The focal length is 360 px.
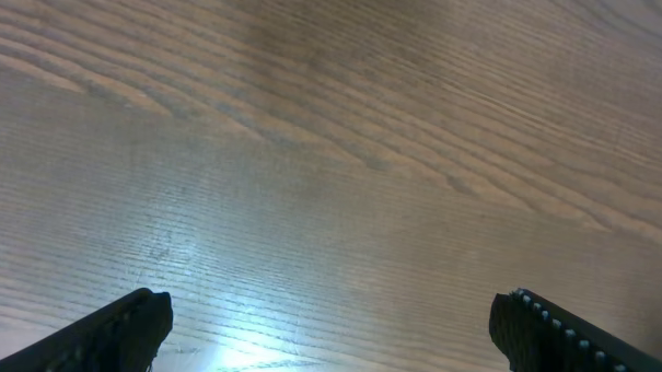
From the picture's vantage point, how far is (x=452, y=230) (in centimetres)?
33.5

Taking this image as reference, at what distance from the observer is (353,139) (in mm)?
306

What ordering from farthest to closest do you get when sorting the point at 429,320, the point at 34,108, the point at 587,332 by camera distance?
1. the point at 429,320
2. the point at 34,108
3. the point at 587,332

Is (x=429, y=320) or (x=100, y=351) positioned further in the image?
(x=429, y=320)

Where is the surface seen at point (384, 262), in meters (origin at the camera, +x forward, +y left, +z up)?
(0.324, -0.049, -0.069)

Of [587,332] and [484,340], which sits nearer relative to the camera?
[587,332]

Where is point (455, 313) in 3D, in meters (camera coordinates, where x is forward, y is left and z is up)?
(0.346, -0.122, -0.125)

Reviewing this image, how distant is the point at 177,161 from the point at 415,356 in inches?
11.01

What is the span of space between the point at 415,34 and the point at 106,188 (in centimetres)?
28.1

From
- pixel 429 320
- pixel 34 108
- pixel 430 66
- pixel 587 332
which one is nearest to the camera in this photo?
pixel 587 332

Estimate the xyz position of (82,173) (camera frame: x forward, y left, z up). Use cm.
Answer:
(26.5, 18.5, 0.9)

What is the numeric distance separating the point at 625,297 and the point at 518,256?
0.507 ft

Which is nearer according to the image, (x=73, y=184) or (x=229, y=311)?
(x=73, y=184)

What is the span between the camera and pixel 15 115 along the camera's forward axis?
0.25m

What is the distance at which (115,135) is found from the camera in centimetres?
26.7

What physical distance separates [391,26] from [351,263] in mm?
208

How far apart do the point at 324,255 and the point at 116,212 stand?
16.8cm

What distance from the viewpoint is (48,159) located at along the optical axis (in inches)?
10.21

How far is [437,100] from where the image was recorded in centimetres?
31.8

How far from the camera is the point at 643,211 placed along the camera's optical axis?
383 mm

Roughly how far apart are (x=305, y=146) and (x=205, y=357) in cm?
19.7

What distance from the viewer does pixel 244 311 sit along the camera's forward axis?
0.30 m

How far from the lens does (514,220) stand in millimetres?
349
